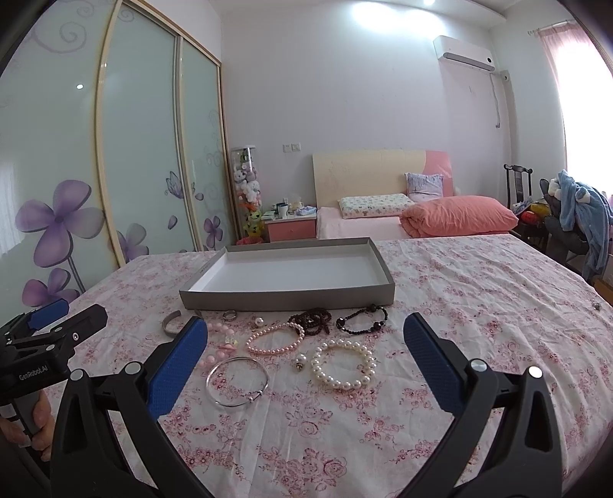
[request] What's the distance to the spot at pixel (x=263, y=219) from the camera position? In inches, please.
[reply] 83.3 in
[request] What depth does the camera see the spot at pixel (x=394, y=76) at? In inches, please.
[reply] 73.6 in
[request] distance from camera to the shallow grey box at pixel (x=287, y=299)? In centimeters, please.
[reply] 31.5 cm
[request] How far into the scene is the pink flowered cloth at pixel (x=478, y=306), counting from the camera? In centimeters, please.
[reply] 26.5 cm
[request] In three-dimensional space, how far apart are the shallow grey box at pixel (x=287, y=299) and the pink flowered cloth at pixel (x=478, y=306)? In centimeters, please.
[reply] 27.7 cm
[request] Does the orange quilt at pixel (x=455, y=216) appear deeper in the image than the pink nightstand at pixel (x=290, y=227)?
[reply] no
